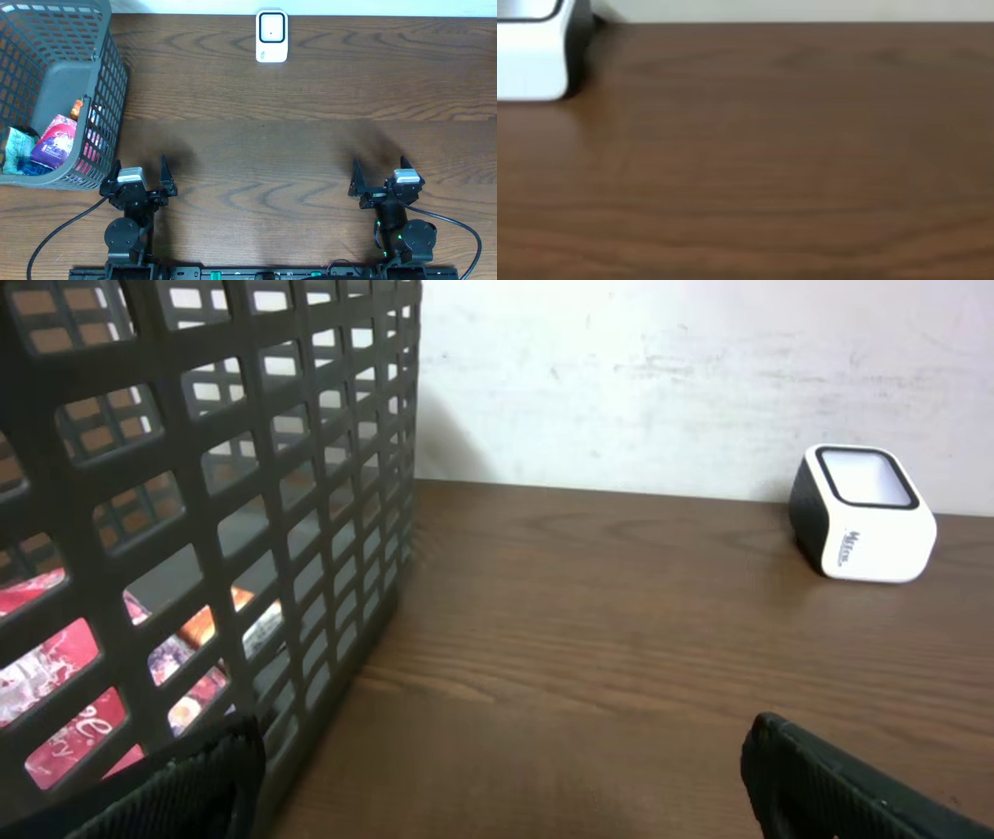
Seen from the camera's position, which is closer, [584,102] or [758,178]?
[758,178]

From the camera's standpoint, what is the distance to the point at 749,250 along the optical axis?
1.113 ft

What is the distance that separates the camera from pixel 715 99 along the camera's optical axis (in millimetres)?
479

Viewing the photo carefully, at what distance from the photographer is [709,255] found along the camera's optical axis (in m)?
0.34

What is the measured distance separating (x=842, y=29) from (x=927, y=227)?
28.6cm

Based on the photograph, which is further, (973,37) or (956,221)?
(973,37)

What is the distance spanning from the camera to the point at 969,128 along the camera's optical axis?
0.43m

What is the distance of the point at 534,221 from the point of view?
0.36 meters

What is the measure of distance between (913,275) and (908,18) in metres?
0.33

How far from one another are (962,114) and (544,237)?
0.32m

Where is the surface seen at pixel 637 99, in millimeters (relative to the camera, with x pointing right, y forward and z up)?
(-89, 482, 34)

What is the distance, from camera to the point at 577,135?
44.1 cm

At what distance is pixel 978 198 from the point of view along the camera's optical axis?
14.52 inches

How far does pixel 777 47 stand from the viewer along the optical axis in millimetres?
555

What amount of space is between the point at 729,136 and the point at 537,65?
0.17 m

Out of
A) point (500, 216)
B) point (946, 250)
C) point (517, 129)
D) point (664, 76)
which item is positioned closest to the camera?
point (946, 250)

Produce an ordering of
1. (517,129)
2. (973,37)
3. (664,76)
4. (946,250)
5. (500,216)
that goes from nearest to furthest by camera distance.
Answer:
(946,250)
(500,216)
(517,129)
(664,76)
(973,37)

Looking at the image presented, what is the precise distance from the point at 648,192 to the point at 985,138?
24.4cm

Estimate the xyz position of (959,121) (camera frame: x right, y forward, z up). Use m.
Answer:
(0.163, 0.443, 0.015)

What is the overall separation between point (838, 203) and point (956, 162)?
9.6 centimetres

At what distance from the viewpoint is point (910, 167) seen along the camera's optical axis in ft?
1.30

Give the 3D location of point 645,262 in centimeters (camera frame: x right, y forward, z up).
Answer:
(-5.7, 33.4, -6.9)

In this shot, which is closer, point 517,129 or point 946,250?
point 946,250
